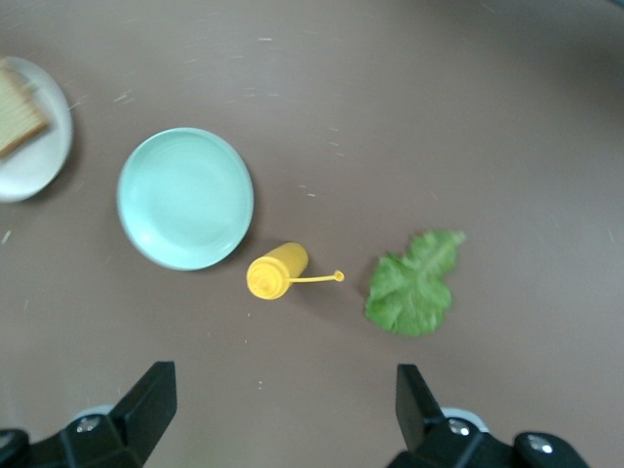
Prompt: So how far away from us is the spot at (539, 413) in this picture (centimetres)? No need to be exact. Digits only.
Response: 51

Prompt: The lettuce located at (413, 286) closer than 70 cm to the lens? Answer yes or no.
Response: yes

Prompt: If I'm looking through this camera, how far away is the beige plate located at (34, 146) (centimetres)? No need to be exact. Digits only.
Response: 58

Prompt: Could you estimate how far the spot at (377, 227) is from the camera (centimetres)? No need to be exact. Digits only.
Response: 52

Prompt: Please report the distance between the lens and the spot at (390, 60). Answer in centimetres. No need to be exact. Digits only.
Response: 49

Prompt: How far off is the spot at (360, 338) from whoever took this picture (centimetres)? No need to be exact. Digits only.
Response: 54

